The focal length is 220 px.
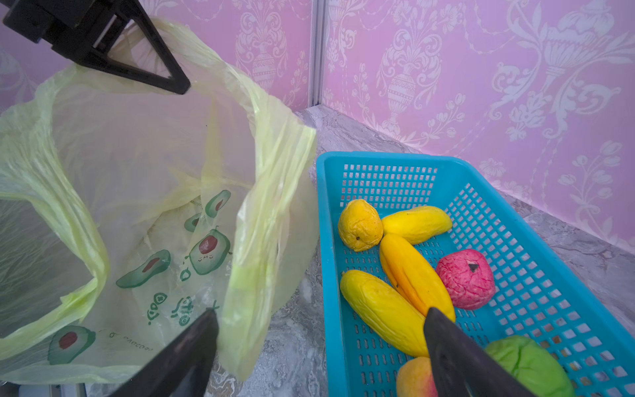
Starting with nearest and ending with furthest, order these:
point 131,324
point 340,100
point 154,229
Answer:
1. point 131,324
2. point 154,229
3. point 340,100

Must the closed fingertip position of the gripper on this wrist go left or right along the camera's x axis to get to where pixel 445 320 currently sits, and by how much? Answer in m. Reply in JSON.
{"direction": "right", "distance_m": 0.048}

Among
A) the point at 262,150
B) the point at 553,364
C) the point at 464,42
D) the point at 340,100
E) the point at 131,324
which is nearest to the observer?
the point at 262,150

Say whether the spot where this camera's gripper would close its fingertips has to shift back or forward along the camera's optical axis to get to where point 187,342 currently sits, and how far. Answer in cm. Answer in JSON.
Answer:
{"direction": "back", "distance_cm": 2.0}

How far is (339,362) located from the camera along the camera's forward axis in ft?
0.529

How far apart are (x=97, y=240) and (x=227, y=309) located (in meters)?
0.147

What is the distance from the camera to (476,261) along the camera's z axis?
0.927 ft

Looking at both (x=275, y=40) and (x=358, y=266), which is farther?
(x=275, y=40)

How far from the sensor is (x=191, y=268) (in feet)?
1.041

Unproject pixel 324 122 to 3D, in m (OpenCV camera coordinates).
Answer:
(0.018, -0.210, 0.708)

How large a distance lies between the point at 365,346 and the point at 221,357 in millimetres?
221

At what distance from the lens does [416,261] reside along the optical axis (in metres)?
0.297

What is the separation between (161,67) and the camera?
21.2 centimetres

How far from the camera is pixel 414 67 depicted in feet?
1.890

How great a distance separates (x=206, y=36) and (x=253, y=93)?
536 mm

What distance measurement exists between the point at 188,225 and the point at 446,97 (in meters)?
0.623

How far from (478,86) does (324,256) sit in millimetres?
521

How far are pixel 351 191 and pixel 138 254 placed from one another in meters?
0.343

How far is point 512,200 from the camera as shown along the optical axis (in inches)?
19.13

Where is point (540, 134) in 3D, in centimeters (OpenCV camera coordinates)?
(44.8, -11.1, 45.0)

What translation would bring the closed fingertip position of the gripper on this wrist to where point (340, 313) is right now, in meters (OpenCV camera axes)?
(0.019, 0.045, 0.095)

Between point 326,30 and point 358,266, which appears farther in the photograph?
point 326,30

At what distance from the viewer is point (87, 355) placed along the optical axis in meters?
0.208

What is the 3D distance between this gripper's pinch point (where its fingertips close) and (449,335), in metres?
0.050

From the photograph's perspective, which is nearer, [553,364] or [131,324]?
[553,364]

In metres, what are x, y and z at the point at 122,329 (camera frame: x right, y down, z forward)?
(-0.227, 0.148, 0.258)

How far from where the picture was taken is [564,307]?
0.755 feet
